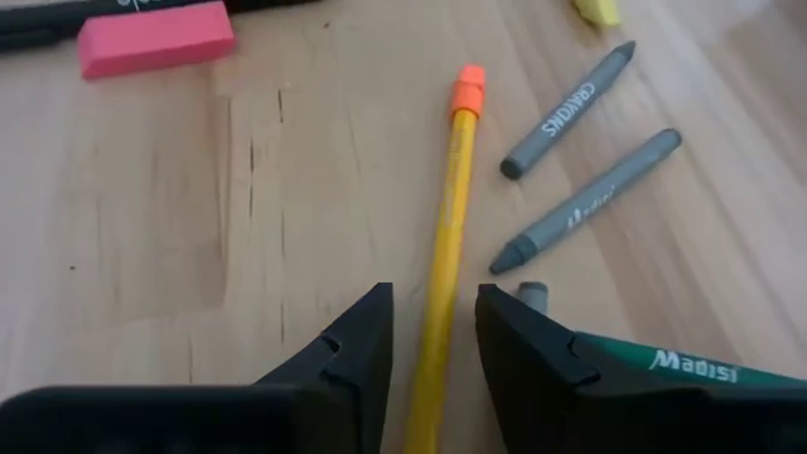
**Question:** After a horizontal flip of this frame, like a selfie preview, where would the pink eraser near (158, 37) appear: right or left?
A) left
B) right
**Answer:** B

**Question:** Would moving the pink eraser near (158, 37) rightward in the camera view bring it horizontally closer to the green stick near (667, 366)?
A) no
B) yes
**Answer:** B

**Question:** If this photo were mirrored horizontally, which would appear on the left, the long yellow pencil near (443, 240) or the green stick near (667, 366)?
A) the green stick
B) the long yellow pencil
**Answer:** A

